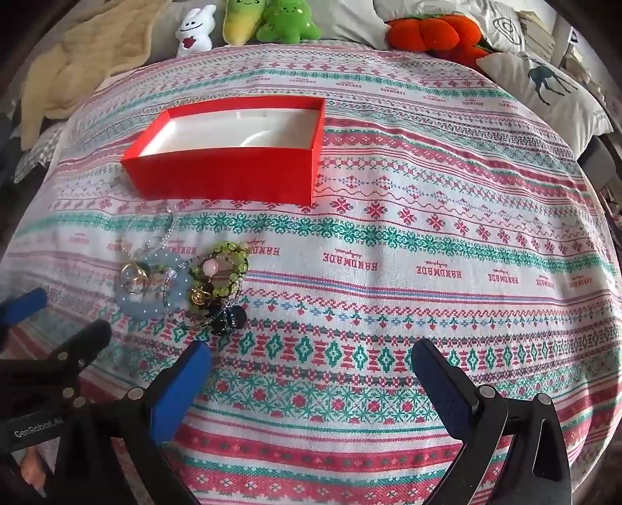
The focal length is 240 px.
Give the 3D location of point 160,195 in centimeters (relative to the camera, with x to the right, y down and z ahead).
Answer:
(-12.8, -6.5, 16.5)

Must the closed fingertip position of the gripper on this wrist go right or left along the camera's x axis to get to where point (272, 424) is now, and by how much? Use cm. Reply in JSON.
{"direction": "left", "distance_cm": 2.2}

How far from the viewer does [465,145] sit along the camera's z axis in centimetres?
19.6

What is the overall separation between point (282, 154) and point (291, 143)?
0.146ft

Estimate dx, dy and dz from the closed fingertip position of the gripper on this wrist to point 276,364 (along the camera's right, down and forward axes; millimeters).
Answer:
(-20, 12, -8)

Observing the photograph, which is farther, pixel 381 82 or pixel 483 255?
pixel 381 82

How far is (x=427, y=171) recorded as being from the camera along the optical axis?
0.579 ft

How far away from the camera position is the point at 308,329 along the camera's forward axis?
128mm

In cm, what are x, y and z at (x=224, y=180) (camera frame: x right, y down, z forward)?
(-6.0, -6.4, 14.9)

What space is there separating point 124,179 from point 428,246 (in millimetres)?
282

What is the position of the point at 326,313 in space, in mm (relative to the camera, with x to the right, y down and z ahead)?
(8, 22, 133)

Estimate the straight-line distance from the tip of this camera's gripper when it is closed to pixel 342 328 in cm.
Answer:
1.7

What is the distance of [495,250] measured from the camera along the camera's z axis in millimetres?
154

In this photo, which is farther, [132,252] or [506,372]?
[132,252]

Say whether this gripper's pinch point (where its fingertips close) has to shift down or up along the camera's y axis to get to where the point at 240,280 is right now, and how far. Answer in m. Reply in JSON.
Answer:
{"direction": "up", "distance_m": 0.032}

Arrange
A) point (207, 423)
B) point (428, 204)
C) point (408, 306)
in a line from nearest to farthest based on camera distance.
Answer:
point (207, 423), point (408, 306), point (428, 204)

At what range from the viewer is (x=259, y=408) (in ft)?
0.367

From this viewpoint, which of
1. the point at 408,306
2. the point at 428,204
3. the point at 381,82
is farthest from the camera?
the point at 381,82

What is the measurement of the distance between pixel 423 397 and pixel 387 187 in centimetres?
14.8

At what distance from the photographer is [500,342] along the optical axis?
0.422ft

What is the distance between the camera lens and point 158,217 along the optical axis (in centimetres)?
15.8

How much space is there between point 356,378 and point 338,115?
231 mm

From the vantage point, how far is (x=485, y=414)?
50mm

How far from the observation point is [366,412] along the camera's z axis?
0.371ft

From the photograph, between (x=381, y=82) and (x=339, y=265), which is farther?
(x=381, y=82)

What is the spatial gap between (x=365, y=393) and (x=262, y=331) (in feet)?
0.219

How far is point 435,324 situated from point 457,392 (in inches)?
2.99
